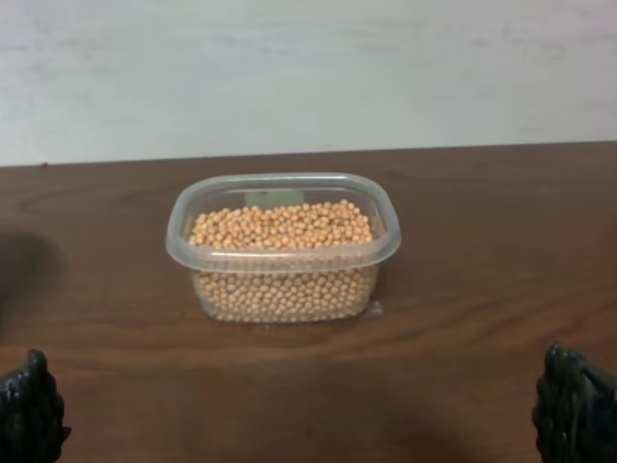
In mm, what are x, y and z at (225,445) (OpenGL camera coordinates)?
(-46, -118, -265)

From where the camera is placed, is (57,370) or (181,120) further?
(181,120)

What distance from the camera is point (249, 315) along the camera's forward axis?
33.5cm

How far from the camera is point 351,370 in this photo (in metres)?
0.311

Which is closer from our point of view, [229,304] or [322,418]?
[322,418]

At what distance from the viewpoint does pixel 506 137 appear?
2.095 feet

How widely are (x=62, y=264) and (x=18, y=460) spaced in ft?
1.193

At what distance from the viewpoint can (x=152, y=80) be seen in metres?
0.548

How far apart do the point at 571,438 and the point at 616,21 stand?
655mm

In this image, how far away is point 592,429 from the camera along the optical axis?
75mm

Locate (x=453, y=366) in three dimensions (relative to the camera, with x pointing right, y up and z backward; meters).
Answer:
(0.092, -0.087, -0.315)

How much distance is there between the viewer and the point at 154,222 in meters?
0.467

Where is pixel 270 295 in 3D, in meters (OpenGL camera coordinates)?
(-0.026, -0.043, -0.323)

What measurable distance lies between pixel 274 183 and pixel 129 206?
195 mm

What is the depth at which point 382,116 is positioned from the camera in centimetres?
60.4

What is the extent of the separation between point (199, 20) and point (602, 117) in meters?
0.521

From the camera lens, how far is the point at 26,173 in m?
0.564

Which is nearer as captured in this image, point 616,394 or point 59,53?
point 616,394

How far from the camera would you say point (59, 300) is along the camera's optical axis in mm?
368

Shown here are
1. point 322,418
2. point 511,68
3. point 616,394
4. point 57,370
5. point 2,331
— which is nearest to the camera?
point 616,394

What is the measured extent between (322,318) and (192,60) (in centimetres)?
35.3

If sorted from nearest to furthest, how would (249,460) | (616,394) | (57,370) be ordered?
(616,394) → (249,460) → (57,370)

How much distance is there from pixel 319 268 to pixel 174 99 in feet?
1.160
